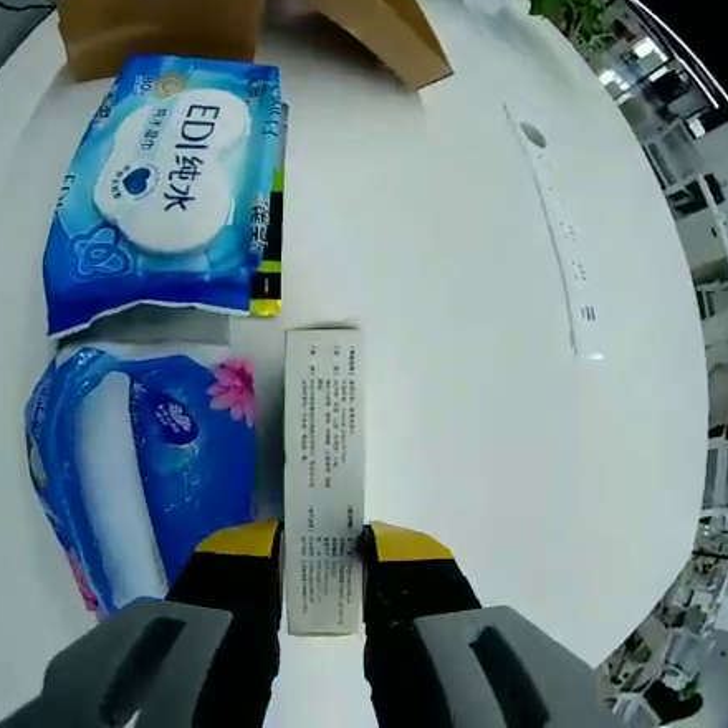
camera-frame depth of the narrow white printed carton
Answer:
115 mm.
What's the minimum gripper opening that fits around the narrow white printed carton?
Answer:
27 mm.
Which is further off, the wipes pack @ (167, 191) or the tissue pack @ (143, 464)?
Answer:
The wipes pack.
